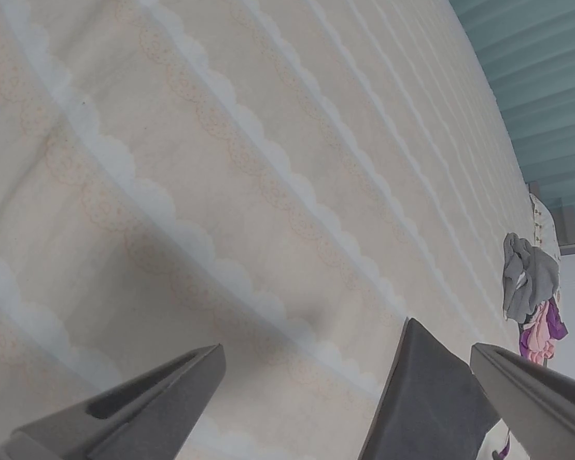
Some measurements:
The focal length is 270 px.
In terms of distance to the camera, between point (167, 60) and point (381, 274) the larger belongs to point (381, 274).
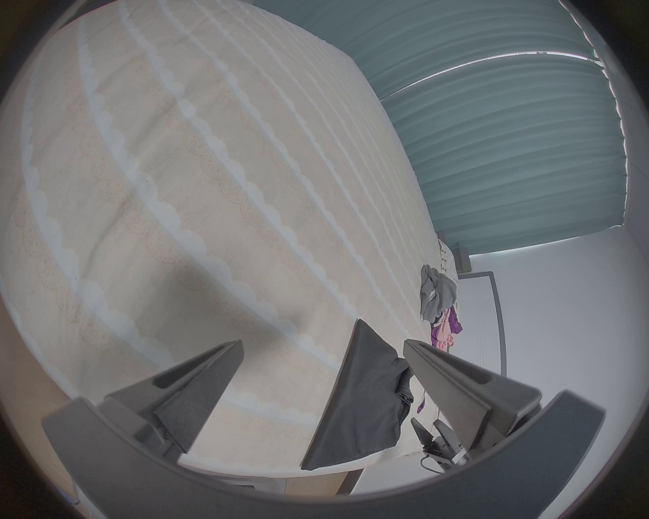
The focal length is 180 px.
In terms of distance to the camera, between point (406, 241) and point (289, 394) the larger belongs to point (406, 241).
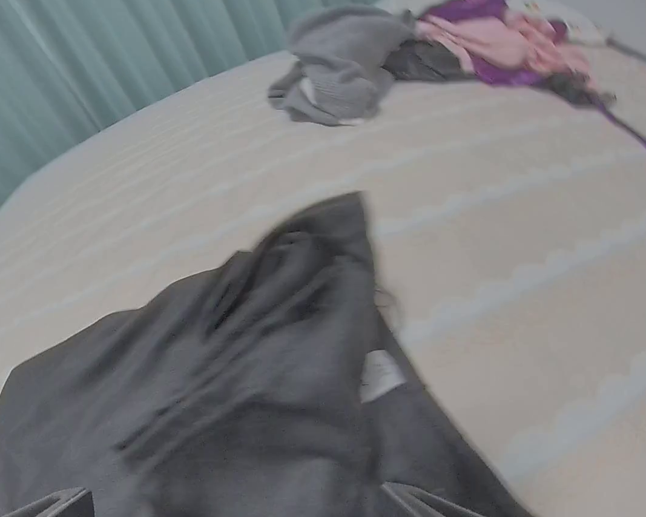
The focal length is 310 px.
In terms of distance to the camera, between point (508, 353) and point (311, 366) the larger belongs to point (508, 353).
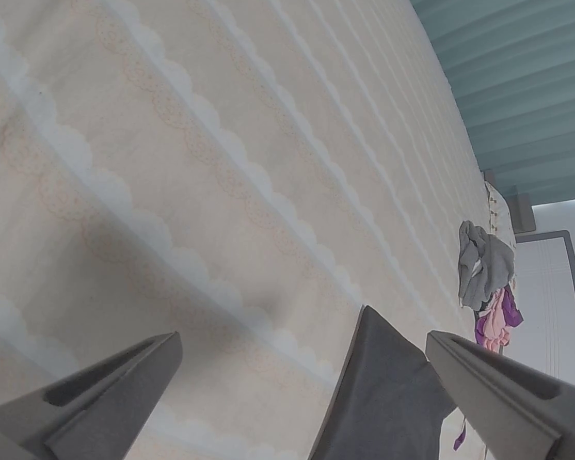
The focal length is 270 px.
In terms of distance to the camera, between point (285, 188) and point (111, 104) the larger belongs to point (285, 188).
